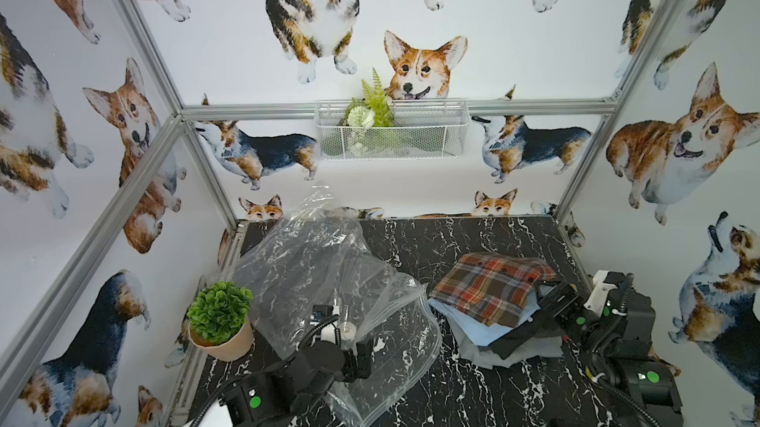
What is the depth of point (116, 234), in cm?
67.7
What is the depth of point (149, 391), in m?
0.81
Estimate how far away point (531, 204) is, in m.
1.26
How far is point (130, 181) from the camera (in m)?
0.74
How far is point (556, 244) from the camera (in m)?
1.17
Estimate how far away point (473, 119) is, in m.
1.00
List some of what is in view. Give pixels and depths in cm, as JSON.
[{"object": "aluminium frame post", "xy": [661, 10], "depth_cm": 78.5}, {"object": "green plant in beige pot", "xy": [220, 326], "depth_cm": 82.5}, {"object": "artificial fern with white flower", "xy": [374, 110], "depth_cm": 83.3}]
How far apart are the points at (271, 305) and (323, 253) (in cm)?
24.3
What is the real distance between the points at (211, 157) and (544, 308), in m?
1.02
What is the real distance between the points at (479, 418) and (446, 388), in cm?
9.7
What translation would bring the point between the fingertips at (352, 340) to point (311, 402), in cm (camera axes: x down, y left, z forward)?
4.8, 4.8, -18.9
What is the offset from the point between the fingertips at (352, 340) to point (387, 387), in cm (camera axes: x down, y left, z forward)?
15.6, -7.5, 14.3
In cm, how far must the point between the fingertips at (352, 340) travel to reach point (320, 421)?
25.3
